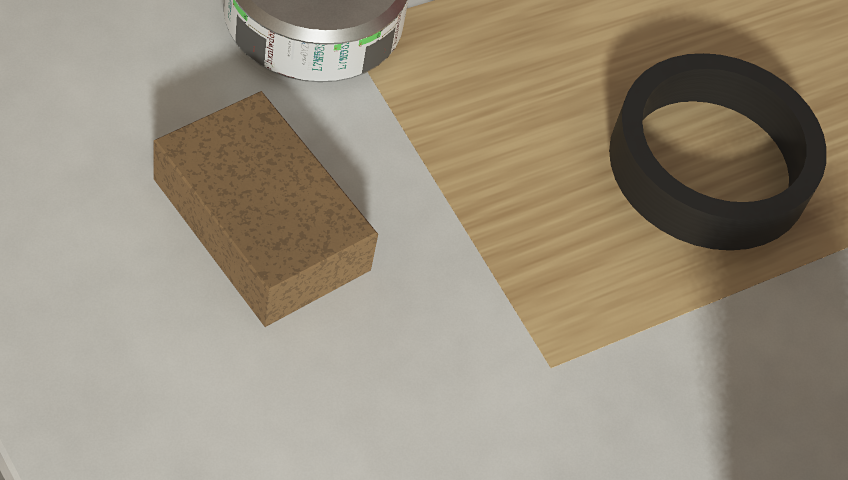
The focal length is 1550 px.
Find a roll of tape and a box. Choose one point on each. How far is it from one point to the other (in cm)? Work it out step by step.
Roll of tape: pixel (744, 98), depth ≈ 72.9 cm
Box: pixel (263, 207), depth ≈ 63.3 cm
Offset in the image plane ≈ 22.3 cm
Depth offset = 72.9 − 63.3 = 9.6 cm
Distance = √(offset in the image plane² + depth offset²) = √(22.3² + 9.6²) = 24.3 cm
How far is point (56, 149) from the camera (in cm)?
67.1
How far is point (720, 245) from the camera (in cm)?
68.7
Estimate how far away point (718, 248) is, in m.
0.69
